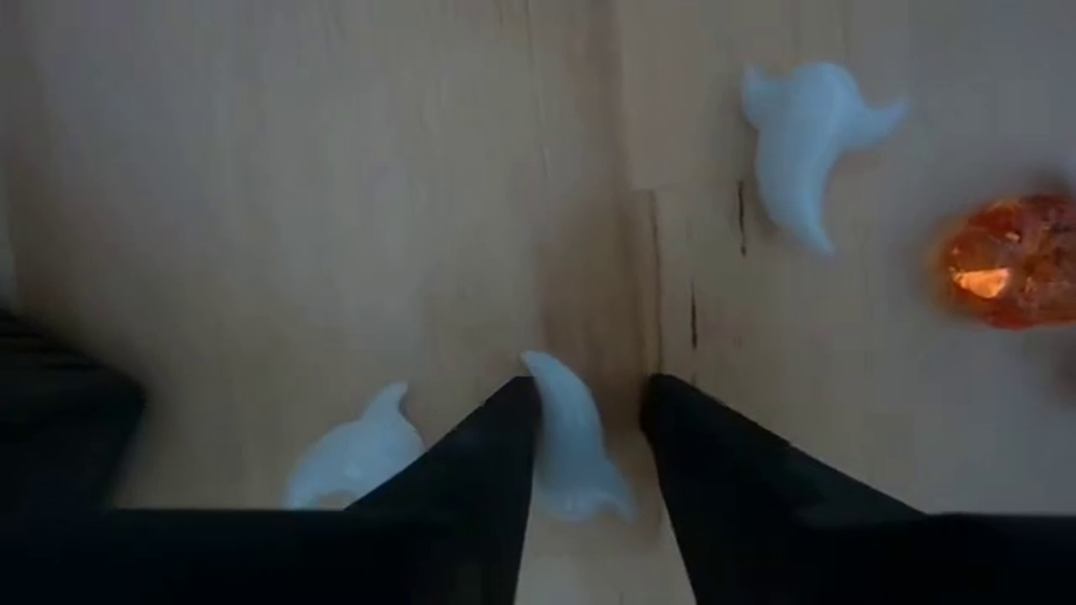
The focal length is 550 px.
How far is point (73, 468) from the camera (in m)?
0.090
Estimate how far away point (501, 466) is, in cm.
7.1
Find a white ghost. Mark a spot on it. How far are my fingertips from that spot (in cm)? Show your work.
Where the fingertips would meet: at (593, 397), depth ~ 10.9 cm
White ghost: at (572, 441), depth ~ 9.3 cm
Forward = object depth - fingertip depth = 9.3 - 10.9 = -1.6 cm
Right of the fingertips ~ -0.5 cm
Down from the fingertips ~ 0.5 cm
Straight-line distance = sqrt(forward**2 + right**2 + down**2) = sqrt((-1.6)**2 + (-0.5)**2 + 0.5**2) = 1.7 cm
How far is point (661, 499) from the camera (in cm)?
9.4
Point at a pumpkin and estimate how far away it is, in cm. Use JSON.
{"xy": [1017, 261], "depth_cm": 8.5}
